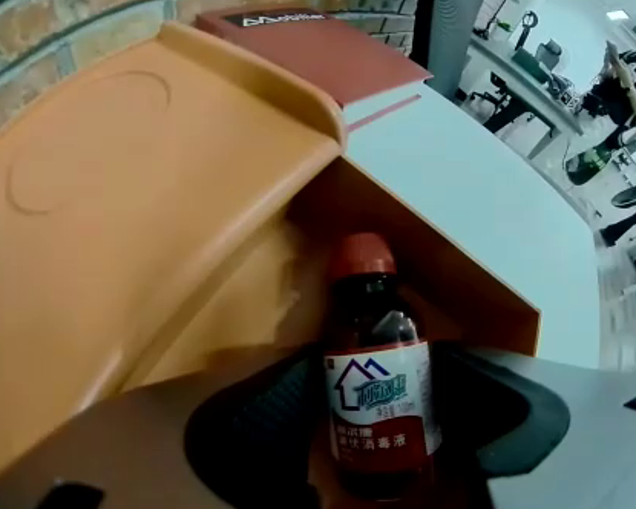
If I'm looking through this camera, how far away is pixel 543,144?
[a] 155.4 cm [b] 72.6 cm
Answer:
b
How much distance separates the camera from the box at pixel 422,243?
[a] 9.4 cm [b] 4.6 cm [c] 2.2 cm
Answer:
a
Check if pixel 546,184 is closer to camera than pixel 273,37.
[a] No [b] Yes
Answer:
a
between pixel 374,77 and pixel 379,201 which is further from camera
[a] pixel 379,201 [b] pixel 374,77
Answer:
b
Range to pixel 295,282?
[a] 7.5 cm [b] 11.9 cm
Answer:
b
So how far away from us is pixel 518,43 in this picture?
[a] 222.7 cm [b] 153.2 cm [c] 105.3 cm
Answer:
c
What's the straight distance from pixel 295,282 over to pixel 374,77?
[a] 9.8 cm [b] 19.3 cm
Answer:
b
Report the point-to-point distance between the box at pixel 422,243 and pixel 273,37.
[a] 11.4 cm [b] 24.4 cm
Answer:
b
